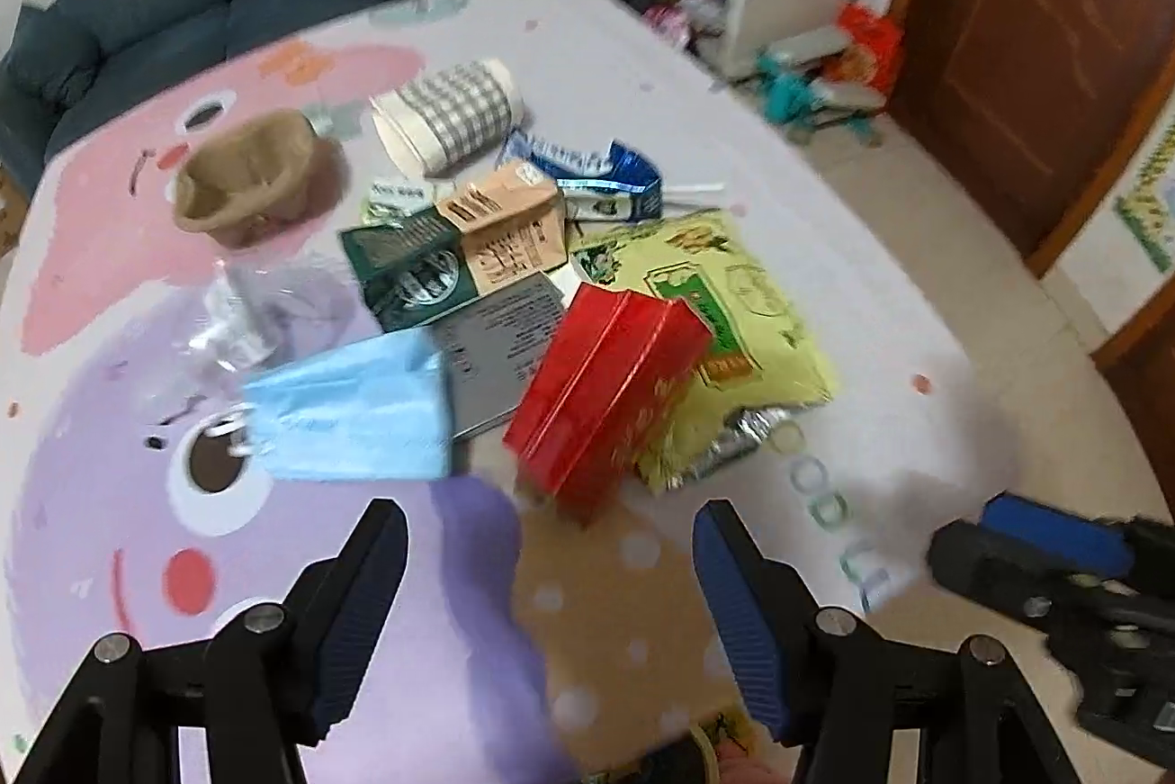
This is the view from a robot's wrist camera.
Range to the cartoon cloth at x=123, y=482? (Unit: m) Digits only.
0.237

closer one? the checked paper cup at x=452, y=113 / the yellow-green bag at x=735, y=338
yellow-green bag

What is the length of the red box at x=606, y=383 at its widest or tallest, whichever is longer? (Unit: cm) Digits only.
8.2

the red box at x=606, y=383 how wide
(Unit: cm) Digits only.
5.5

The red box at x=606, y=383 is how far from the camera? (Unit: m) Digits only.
0.197

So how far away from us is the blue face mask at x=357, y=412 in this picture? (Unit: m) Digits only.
0.217

